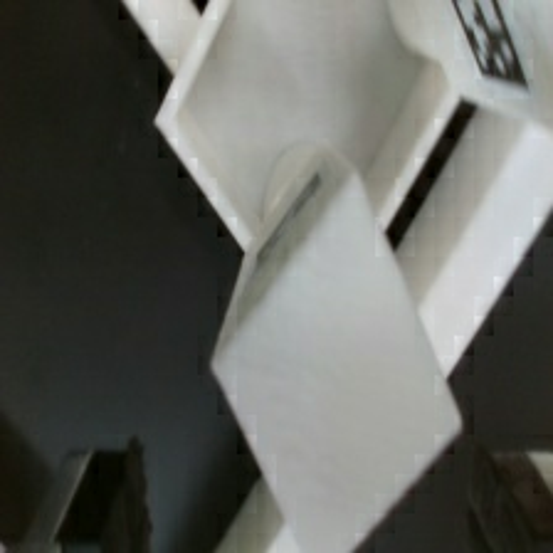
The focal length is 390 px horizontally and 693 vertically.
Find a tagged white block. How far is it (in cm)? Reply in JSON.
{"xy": [324, 361], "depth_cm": 6.6}
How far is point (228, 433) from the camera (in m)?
0.178
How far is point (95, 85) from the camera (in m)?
0.145
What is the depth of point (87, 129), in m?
0.148
